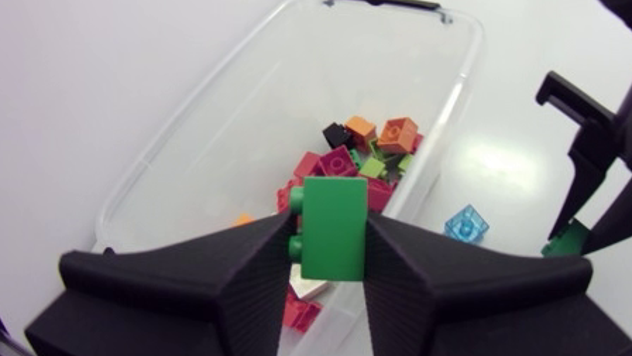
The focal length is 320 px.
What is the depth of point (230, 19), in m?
0.549
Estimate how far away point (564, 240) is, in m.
0.172
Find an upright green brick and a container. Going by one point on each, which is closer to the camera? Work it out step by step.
Upright green brick: at (333, 229), depth ≈ 9.6 cm
Container: at (311, 71), depth ≈ 32.9 cm
Compare the depths: 9.6 < 32.9
Closer: upright green brick
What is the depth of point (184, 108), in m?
0.233
